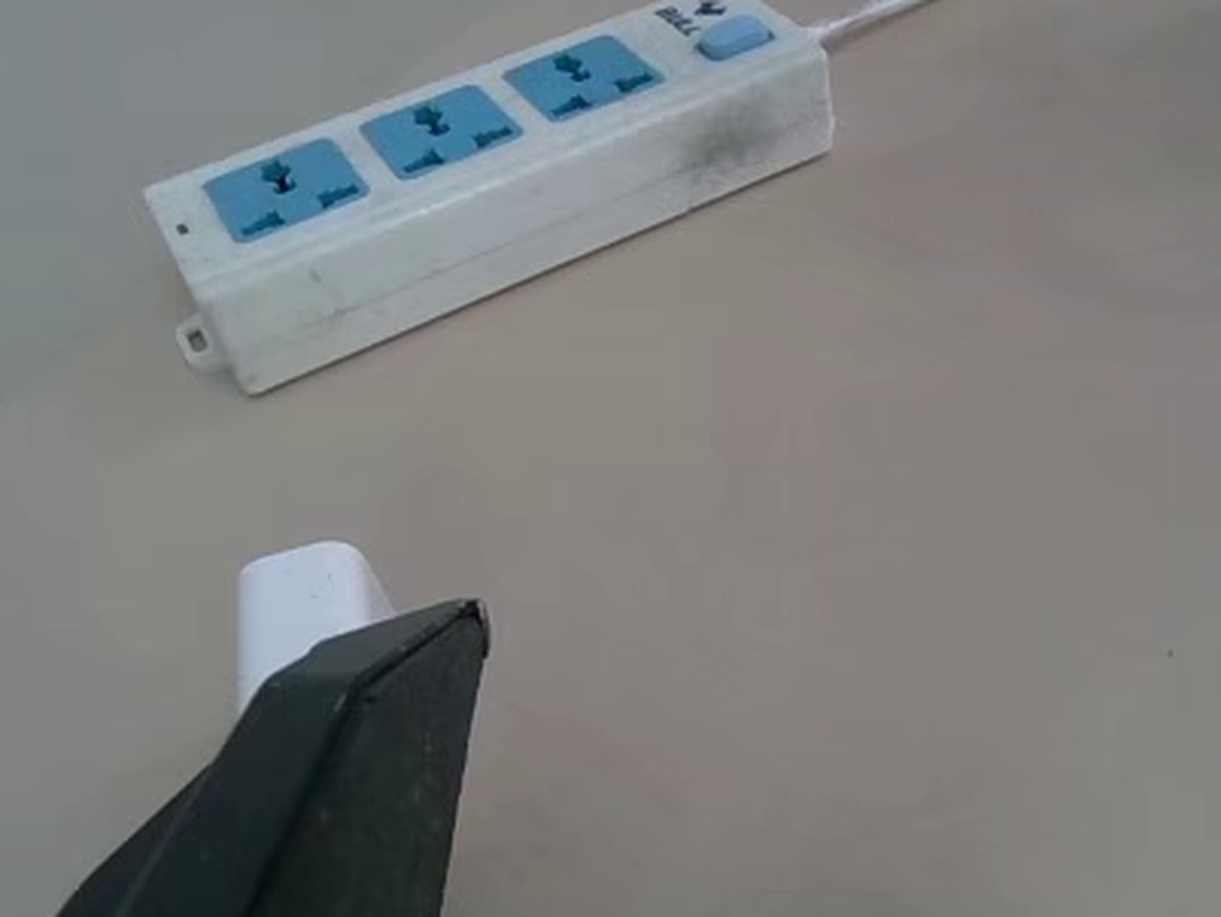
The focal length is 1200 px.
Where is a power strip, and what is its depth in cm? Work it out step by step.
Pixel: (344, 232)
Opposite edges: (193, 293), (825, 59)
Size in the image = √((825 - 193)² + (293 - 59)²) = 674 px
Physical size ≈ 16.2 cm
Distance from the camera = focal length × physical size / size in the image = 1200 × 16.2 / 674 = 28.8 cm
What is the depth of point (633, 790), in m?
0.203
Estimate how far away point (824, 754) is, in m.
0.205
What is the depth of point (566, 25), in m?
0.363
